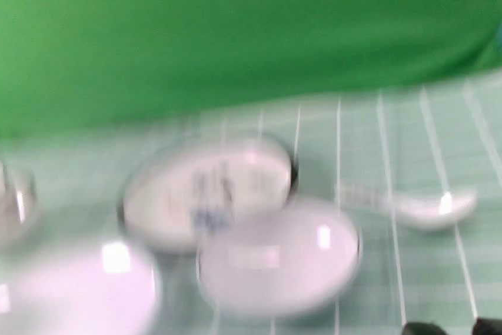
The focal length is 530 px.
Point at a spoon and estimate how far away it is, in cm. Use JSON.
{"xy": [429, 214], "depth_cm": 44.2}
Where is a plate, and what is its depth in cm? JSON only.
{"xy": [278, 262], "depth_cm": 43.7}
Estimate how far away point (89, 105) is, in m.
0.719
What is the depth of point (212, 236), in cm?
47.7
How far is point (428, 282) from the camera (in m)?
0.393
